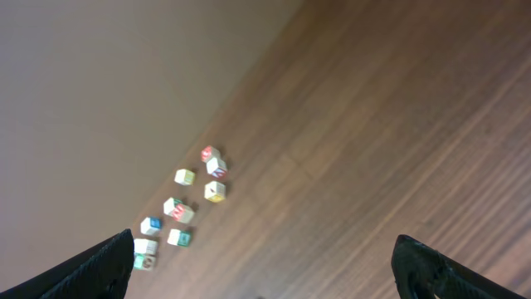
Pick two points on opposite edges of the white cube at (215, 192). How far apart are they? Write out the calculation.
Physical size ≈ 4.3 cm
Edge pixels: (215, 181), (215, 202)
Size in the image = 202 - 181 = 21 px
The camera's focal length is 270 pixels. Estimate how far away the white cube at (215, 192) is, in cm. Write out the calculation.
Distance = focal length × physical size / size in the image = 270 × 4.3 / 21 = 55.3 cm
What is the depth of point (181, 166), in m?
0.72
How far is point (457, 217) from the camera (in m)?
0.30
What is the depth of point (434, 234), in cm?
30.8
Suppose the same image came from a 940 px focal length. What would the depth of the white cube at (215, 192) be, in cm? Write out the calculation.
Distance = focal length × physical size / size in the image = 940 × 4.3 / 21 = 192.5 cm
